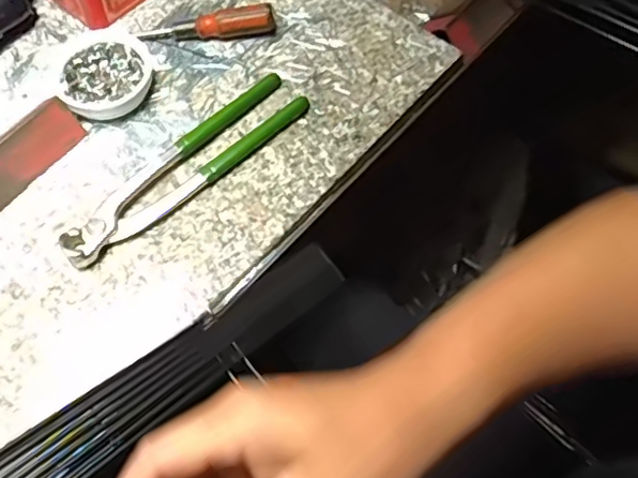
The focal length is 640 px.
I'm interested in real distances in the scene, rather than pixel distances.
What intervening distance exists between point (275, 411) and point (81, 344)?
18.1 cm

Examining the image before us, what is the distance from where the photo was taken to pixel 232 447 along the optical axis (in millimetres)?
254

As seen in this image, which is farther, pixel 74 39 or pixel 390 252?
pixel 390 252

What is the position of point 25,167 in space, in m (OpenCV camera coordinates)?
(-0.208, -0.050, 0.431)

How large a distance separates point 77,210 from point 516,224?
69.7 centimetres

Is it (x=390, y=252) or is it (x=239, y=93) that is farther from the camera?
(x=390, y=252)

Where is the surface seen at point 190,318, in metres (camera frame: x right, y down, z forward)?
(-0.081, 0.049, 0.399)

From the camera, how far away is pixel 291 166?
0.452 m

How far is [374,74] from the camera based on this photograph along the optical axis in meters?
0.495

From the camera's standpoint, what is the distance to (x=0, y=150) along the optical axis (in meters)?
0.423

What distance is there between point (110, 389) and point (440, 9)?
0.431m

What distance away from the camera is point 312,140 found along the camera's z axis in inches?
18.23

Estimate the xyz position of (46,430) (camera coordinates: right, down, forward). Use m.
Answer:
(-0.135, 0.093, 0.316)

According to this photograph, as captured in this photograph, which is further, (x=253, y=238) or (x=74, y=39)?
(x=74, y=39)

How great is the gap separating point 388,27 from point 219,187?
0.202 m

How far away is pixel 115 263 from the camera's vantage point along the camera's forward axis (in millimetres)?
411

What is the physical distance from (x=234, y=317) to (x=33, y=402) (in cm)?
12.8

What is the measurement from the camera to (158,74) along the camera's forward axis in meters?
0.484

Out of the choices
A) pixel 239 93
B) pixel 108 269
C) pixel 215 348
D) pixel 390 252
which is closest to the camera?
pixel 215 348

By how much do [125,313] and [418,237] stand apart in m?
0.616

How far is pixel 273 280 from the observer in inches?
15.43

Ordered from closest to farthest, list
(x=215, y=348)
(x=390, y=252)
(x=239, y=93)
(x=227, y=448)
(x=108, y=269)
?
(x=227, y=448), (x=215, y=348), (x=108, y=269), (x=239, y=93), (x=390, y=252)

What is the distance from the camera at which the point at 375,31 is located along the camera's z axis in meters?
0.515
